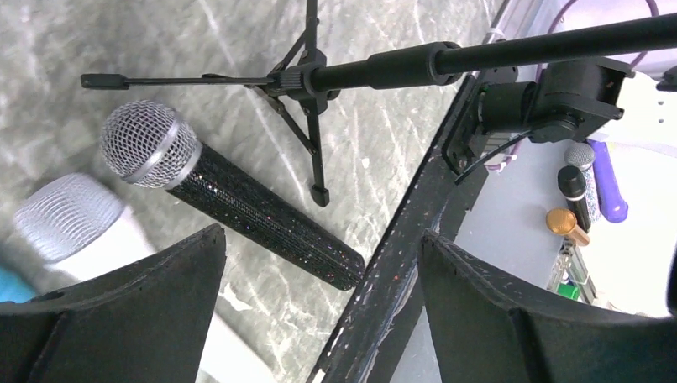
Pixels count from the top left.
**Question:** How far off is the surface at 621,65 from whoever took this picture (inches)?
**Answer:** around 14.4 inches

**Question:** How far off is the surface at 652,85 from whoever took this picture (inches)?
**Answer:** around 14.1 inches

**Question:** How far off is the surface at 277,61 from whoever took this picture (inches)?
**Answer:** around 11.4 inches

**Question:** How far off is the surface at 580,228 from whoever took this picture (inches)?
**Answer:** around 30.6 inches

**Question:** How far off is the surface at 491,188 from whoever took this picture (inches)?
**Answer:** around 21.0 inches

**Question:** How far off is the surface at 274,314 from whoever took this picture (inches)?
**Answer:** around 12.6 inches

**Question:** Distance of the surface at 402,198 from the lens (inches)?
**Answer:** around 16.6 inches

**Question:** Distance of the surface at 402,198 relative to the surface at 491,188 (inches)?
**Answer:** around 7.5 inches

